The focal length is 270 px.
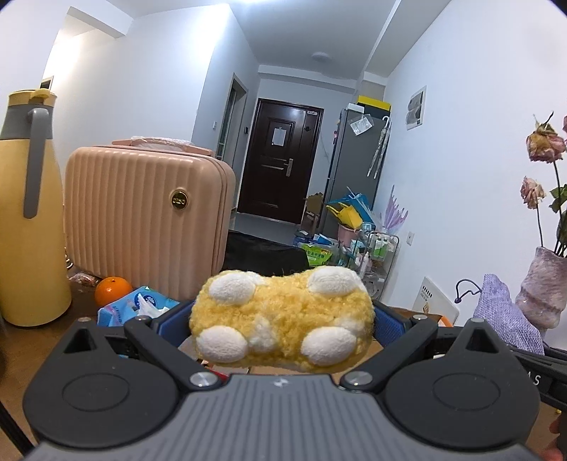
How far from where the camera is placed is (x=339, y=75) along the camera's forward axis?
3.634 metres

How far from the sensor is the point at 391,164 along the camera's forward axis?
2.414 metres

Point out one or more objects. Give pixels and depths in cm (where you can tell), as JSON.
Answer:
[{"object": "pink ribbed suitcase", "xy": [142, 220], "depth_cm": 35.2}, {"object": "yellow thermos jug", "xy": [28, 213]}, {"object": "blue tissue pack", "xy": [134, 306], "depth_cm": 29.8}, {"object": "fluffy yellow plush toy", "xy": [282, 319], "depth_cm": 11.0}]

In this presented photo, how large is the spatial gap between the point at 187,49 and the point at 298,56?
184.7 cm

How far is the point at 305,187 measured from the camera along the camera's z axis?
456.9 centimetres

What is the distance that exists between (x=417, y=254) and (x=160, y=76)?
2.922m

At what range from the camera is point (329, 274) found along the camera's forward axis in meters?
0.123

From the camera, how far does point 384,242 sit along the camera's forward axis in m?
1.846

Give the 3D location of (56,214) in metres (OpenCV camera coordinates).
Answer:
(-0.299, -0.030, 0.255)

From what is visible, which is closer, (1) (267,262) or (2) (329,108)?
(1) (267,262)

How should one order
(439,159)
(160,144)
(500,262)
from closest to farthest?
(160,144)
(500,262)
(439,159)

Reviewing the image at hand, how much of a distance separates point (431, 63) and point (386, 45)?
921 mm

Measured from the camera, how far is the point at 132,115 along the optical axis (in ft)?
7.749

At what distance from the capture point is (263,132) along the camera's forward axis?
440.4 cm

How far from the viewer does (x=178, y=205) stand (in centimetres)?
34.3

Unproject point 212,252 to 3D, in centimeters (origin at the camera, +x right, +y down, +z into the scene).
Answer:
(-10.8, 2.4, 40.1)

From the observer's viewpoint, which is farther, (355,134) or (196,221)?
(355,134)

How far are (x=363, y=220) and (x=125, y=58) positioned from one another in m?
3.277
